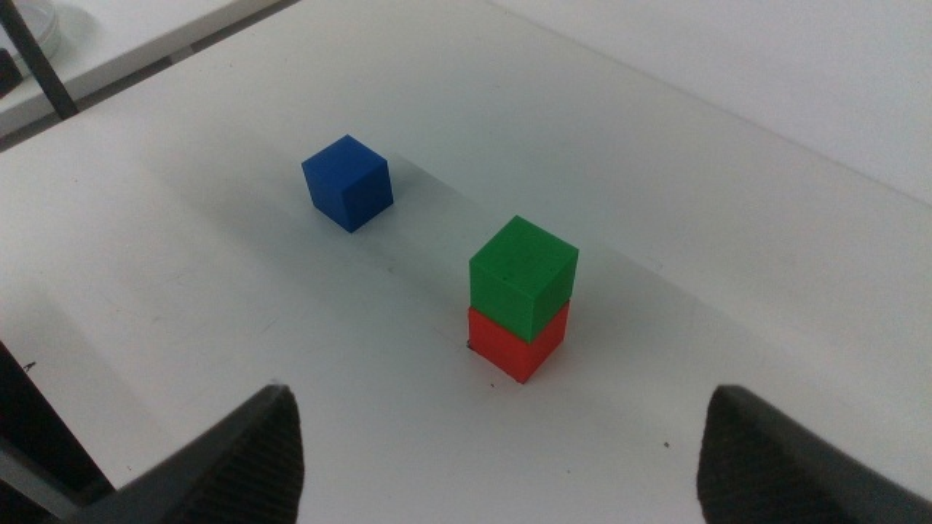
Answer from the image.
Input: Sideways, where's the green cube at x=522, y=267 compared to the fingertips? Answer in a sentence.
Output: To be in line with the green cube at x=522, y=267, the fingertips should slide 26 mm right.
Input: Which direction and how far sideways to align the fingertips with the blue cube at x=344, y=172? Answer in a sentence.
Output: The side-to-side move that centers the gripper on the blue cube at x=344, y=172 is 108 mm left.
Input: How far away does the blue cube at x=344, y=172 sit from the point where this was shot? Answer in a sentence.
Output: From the look of it, the blue cube at x=344, y=172 is 535 mm from the camera.
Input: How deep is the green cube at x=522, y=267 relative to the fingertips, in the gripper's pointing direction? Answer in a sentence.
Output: The approach-axis offset between the TCP and the green cube at x=522, y=267 is 274 mm.
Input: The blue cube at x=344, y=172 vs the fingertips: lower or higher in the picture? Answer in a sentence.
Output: In the picture, the blue cube at x=344, y=172 appears higher than the fingertips.
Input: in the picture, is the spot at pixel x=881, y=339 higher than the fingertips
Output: Yes.
